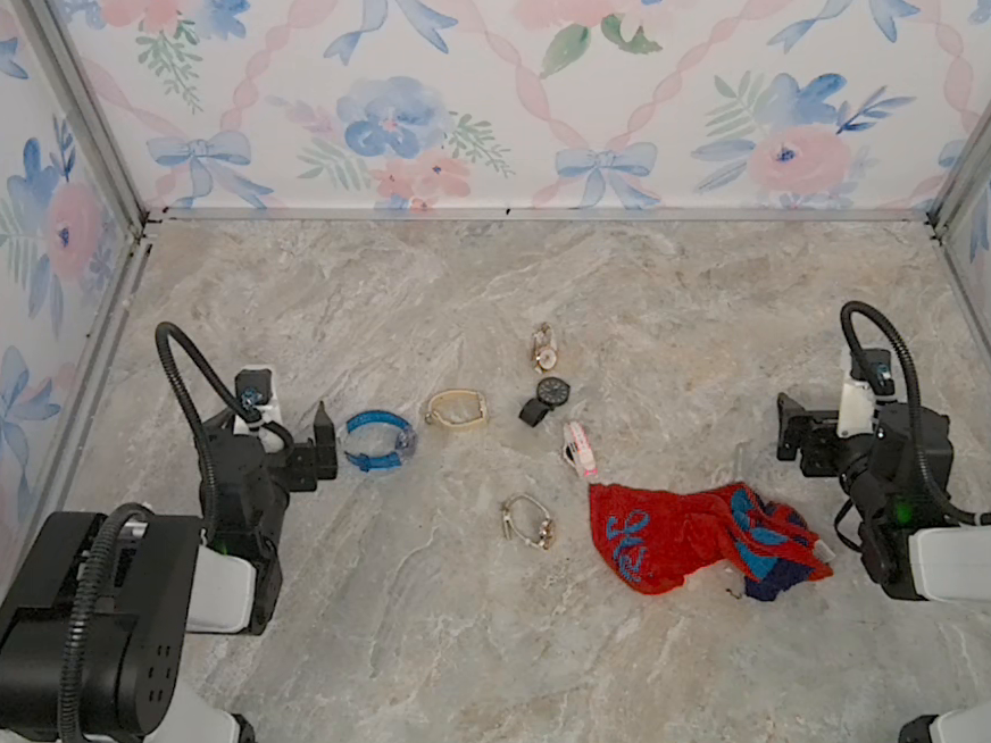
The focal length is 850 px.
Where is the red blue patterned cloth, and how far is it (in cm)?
(660, 540), 90.8 cm
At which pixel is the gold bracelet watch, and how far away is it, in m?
(525, 517), 0.937 m
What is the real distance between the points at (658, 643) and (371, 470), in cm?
36.1
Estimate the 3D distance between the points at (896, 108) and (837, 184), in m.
0.14
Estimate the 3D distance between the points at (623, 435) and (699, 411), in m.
0.10
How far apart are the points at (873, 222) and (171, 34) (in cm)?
100.0
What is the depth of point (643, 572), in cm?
87.8
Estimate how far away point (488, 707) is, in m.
0.82
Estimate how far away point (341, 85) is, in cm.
110.9
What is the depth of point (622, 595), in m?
0.89
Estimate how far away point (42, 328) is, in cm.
106.2
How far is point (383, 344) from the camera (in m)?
1.09
